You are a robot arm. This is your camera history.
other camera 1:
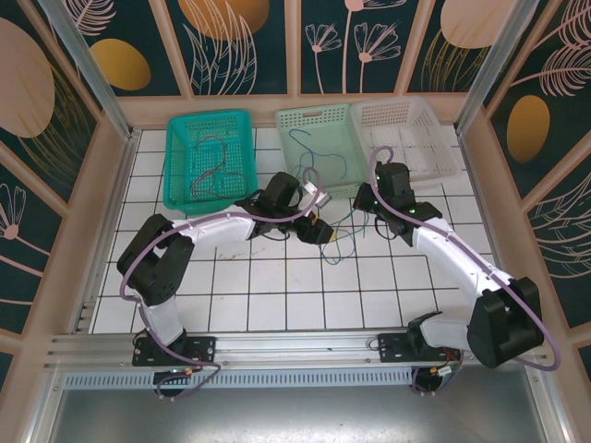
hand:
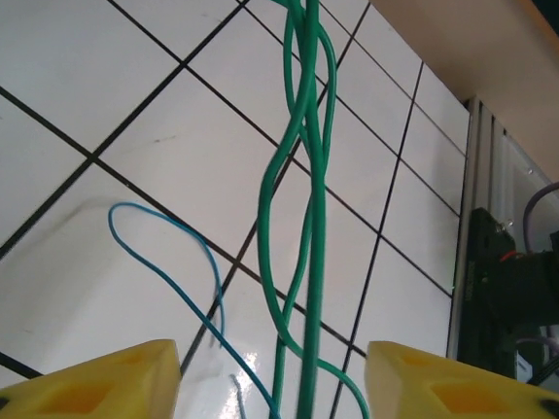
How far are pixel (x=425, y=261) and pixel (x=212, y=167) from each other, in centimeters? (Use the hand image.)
Approximately 21.3 centimeters
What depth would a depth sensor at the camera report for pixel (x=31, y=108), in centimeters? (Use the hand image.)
Approximately 19.2 centimeters
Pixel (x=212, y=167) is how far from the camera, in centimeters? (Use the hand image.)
Approximately 24.6 centimeters
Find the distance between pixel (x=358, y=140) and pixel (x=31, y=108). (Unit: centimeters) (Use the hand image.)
Approximately 25.5 centimeters
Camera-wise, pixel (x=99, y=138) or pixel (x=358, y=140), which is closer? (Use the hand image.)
Pixel (x=99, y=138)
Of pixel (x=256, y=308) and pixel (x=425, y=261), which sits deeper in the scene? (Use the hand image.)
Pixel (x=425, y=261)
